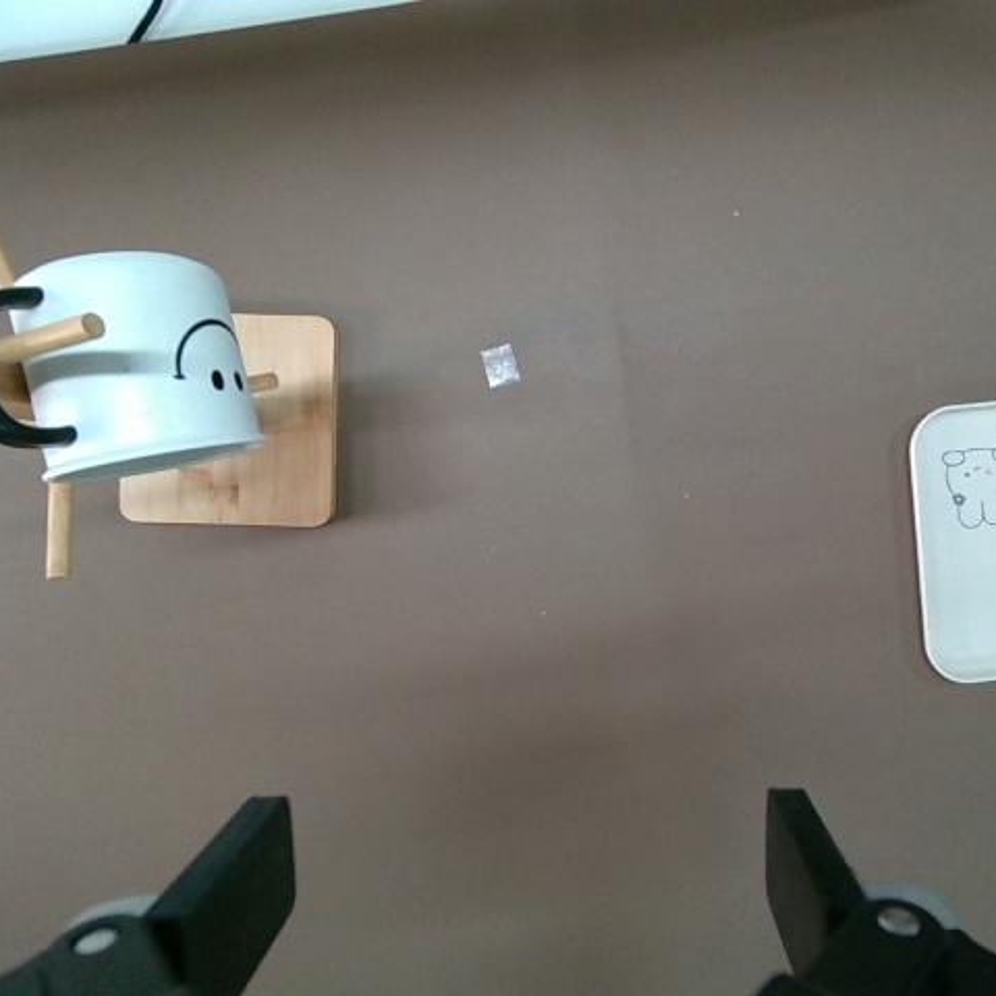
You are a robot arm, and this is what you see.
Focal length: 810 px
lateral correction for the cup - Left
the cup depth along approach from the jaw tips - 18.0 cm
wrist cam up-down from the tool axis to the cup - 9.2 cm up
